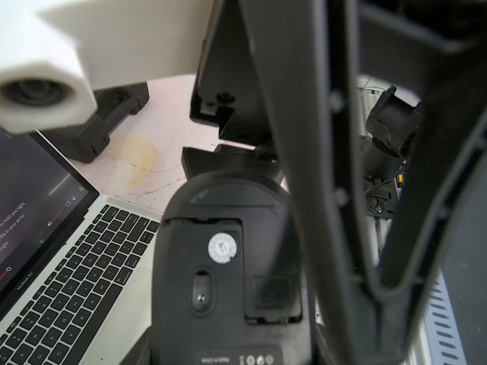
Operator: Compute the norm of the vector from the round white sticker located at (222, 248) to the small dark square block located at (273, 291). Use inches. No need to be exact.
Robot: 1 in.
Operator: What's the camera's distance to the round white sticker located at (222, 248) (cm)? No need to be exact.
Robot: 8 cm.
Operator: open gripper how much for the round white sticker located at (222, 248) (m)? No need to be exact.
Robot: 0.01 m.
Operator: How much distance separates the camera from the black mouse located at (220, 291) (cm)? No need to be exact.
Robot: 8 cm.
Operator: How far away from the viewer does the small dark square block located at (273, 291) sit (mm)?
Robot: 81 mm.
